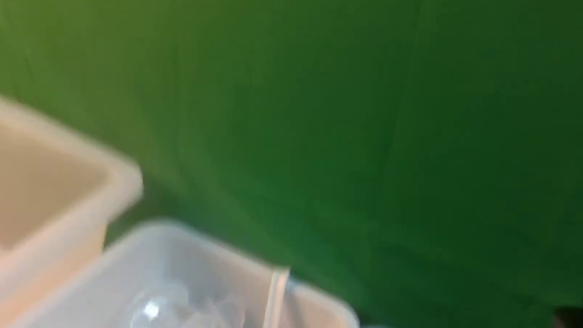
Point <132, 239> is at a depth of 597 millimetres.
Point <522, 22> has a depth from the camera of 361 millimetres.
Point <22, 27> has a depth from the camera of 608 millimetres.
